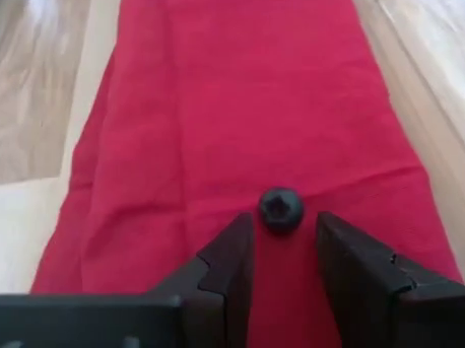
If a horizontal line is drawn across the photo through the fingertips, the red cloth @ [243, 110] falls above it.
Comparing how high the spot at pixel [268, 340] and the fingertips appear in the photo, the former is lower.
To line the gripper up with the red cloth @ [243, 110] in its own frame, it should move 2 cm left and 3 cm up.
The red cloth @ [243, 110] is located 5 cm from the end effector's fingertips.
